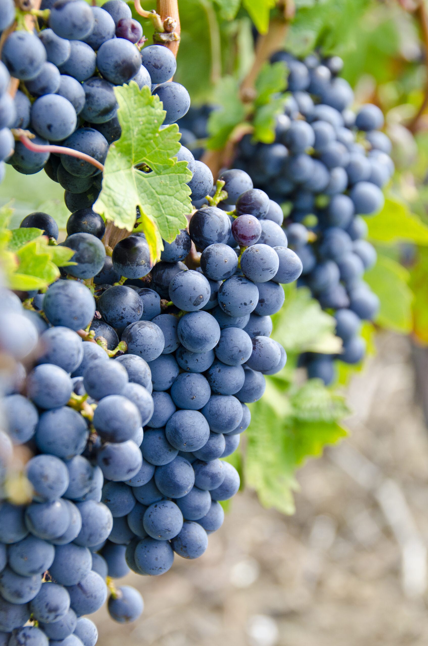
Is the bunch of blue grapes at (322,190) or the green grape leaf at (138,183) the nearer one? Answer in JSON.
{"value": "green grape leaf"}
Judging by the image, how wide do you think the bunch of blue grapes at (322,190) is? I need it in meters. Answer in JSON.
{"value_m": 0.096}
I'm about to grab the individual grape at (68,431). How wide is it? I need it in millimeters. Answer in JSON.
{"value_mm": 14}
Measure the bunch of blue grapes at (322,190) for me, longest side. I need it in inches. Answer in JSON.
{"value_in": 6.2}
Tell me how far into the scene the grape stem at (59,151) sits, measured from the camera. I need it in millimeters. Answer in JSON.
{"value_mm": 248}
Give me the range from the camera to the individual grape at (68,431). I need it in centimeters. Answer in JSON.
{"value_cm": 23.2}
